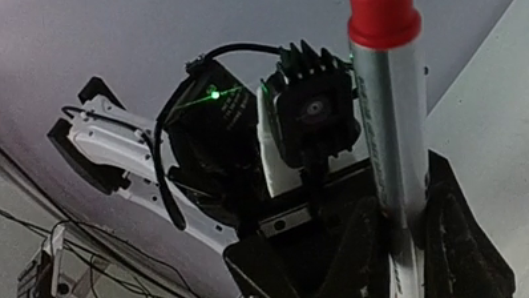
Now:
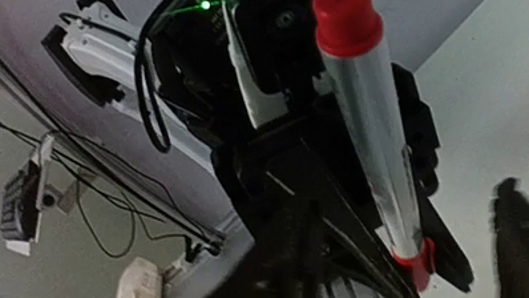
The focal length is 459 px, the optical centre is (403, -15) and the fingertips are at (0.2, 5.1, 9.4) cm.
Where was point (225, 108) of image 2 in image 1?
[236, 186]
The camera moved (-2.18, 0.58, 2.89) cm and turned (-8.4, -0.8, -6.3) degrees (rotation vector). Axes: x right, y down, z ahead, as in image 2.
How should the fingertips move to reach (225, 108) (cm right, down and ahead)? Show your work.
Same point in image 1: (236, 186)
Lens distortion: too large to triangulate
Depth ≈ 24.4 cm
Right of the camera ≈ -10.3 cm
Down from the camera ≈ 7.1 cm
From the fingertips = (right, down, depth) - fingertips = (-10.3, 7.1, 24.4) - (0.2, 5.1, 9.4) = (-10.5, 2.0, 15.0) cm
Between the fingers? no
